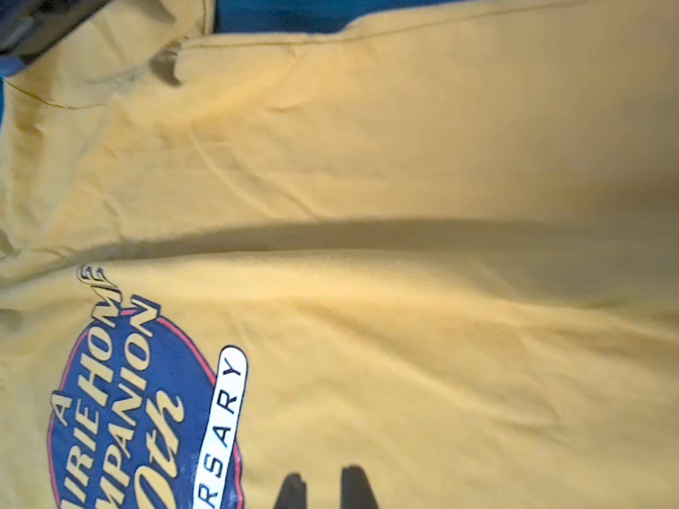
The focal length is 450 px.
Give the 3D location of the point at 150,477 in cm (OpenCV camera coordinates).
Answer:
(-10.0, 11.0, 23.0)

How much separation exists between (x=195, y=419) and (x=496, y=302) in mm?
152

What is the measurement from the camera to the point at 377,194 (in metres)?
0.177

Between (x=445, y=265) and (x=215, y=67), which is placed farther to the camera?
(x=215, y=67)

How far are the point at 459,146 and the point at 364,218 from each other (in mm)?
43

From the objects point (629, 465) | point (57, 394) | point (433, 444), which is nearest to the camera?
point (629, 465)

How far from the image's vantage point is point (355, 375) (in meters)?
0.179

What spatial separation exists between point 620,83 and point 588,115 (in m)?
0.012

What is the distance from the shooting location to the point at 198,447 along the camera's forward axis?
21.5cm

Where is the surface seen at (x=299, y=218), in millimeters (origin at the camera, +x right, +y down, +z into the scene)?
(-18, -15, 193)

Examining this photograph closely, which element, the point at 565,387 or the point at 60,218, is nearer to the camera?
the point at 565,387

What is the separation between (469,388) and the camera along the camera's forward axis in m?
0.159

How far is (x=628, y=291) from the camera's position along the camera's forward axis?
5.45 inches

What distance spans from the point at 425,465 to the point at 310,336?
6.3 cm

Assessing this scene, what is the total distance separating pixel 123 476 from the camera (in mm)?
241

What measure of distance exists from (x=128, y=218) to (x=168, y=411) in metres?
0.102

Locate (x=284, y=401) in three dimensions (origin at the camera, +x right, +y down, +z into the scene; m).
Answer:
(-0.024, 0.060, 0.194)

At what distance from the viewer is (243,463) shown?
203mm

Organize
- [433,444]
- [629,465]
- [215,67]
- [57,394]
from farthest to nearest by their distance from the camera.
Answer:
[57,394]
[215,67]
[433,444]
[629,465]

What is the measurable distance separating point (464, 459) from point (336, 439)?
0.050 metres

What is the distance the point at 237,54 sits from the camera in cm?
20.3

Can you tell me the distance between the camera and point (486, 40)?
16.0 centimetres

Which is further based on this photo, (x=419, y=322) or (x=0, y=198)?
(x=0, y=198)
